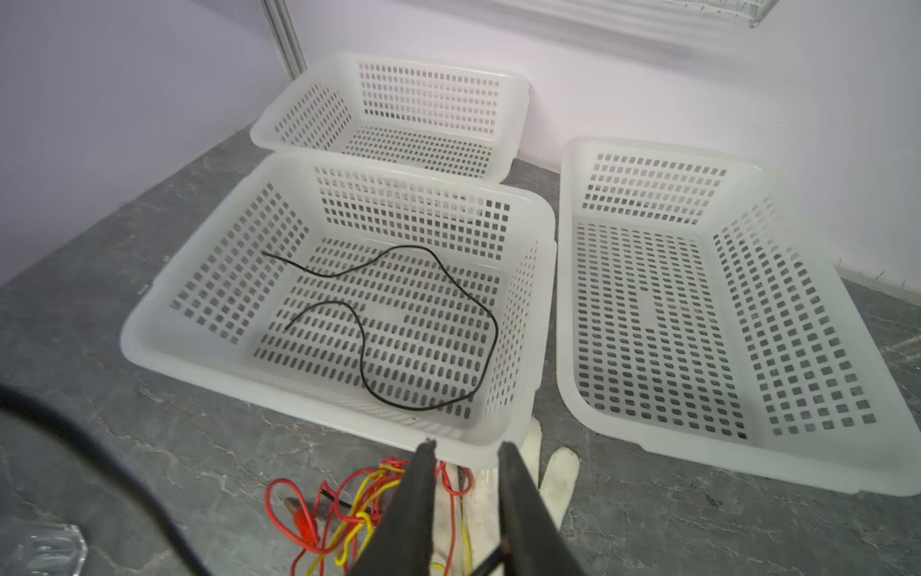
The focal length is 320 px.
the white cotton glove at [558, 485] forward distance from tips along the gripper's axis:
12.4cm
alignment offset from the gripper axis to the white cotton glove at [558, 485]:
right: 8.8cm, down: 20.9cm
